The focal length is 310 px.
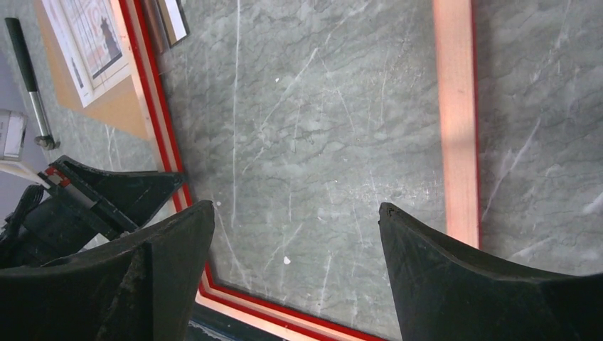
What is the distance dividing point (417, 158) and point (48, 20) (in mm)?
579

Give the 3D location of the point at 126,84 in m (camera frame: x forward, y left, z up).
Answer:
(0.394, 0.233, 0.109)

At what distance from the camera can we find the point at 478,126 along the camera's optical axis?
0.611 ft

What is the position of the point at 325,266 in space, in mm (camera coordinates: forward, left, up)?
(294, -17, -93)

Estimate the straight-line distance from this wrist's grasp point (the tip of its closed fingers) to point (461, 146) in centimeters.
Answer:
11.2

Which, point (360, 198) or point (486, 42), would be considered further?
point (360, 198)

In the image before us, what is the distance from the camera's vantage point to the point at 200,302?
1.428 ft

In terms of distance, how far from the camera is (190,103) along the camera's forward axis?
33.8 cm

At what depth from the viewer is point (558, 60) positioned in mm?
157

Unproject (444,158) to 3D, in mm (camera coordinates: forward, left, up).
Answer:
(199, -89, 7)

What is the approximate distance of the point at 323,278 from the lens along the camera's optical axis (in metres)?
0.30

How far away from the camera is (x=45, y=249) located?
0.895 feet

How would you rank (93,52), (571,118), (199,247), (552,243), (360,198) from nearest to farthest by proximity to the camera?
1. (199,247)
2. (571,118)
3. (552,243)
4. (360,198)
5. (93,52)

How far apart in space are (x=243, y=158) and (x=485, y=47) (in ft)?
0.74

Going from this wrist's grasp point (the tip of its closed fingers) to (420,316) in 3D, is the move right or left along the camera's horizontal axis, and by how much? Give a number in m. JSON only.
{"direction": "right", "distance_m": 0.041}

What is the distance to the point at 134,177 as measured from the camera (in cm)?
32.4

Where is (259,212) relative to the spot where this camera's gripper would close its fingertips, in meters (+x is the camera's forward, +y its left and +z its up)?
(0.176, 0.045, -0.027)

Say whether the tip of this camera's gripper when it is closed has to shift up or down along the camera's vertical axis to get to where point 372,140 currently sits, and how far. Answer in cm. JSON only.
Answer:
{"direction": "up", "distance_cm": 4.0}

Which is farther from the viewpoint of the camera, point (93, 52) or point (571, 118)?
point (93, 52)

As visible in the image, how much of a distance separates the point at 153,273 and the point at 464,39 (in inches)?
7.40

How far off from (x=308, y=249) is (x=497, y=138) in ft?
0.62

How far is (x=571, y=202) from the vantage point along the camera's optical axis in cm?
17.2

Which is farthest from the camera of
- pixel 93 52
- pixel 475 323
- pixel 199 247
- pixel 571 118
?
pixel 93 52

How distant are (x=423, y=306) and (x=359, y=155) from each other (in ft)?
0.51

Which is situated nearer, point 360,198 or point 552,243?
point 552,243

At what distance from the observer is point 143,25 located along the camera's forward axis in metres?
0.33

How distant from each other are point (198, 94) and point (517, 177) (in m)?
0.29
